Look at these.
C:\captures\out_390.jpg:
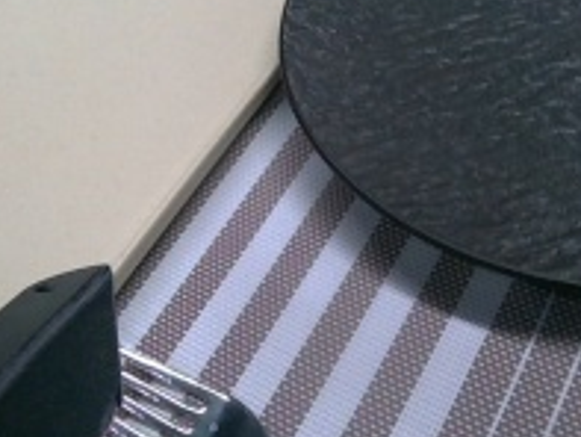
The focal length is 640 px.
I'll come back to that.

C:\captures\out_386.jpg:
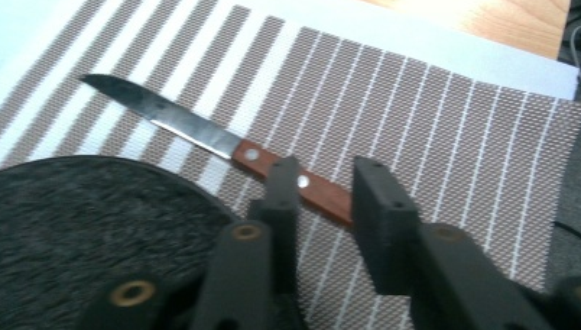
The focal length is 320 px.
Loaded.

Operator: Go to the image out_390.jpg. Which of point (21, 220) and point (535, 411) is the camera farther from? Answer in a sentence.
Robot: It would be point (21, 220).
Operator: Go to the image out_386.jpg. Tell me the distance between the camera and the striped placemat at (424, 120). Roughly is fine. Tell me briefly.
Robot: 16 cm from the camera.
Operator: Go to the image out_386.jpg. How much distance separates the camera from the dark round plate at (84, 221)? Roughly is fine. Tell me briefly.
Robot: Looks like 14 cm.
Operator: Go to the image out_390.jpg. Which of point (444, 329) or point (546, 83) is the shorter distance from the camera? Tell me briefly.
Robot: Closer: point (444, 329)
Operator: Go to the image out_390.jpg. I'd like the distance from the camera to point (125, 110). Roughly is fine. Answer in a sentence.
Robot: The depth is 25 cm.
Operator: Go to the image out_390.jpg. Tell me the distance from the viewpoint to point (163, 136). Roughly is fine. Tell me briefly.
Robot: Approximately 24 cm.
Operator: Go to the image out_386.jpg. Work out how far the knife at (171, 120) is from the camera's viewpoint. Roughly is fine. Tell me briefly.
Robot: 17 cm or so.
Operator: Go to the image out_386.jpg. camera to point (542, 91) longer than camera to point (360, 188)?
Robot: Yes
